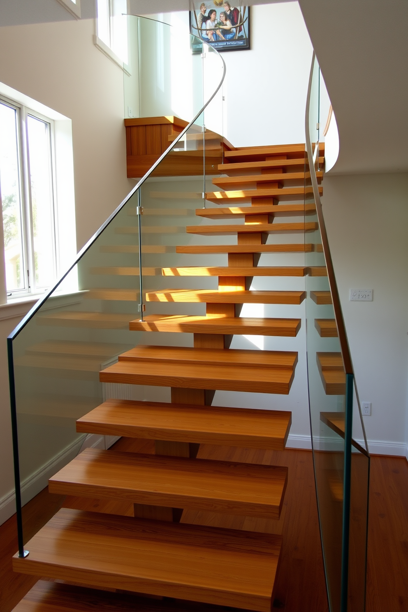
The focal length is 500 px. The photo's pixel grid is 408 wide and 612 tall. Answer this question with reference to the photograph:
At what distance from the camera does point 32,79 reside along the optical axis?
3.41 m

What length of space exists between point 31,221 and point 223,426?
221 centimetres

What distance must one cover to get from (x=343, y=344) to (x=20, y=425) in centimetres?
146

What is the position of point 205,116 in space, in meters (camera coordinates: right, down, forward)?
(0.02, -1.65, 4.36)

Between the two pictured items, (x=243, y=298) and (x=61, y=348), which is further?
(x=243, y=298)

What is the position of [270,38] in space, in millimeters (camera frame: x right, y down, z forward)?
(732, -2952, 5504)

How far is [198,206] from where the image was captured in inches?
157

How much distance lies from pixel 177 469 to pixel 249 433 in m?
0.41

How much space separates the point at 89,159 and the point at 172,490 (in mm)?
3047

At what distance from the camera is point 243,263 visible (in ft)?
11.6

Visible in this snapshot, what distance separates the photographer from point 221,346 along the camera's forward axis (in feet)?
10.2

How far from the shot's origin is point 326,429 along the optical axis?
74.4 inches

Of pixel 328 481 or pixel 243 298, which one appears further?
pixel 243 298

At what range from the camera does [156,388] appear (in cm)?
577

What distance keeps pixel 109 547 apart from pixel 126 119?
4.00 metres

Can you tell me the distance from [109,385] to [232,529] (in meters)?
2.74

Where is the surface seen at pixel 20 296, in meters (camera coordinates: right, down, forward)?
(-1.31, -0.07, 3.57)

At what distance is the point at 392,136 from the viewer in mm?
3102

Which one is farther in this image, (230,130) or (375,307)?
(230,130)

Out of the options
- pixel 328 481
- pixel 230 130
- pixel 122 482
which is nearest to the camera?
pixel 328 481

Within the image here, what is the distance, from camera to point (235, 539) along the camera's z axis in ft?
7.14

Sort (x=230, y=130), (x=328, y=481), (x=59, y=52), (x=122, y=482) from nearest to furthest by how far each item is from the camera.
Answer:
(x=328, y=481) → (x=122, y=482) → (x=59, y=52) → (x=230, y=130)

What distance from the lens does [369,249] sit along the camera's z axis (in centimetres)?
468
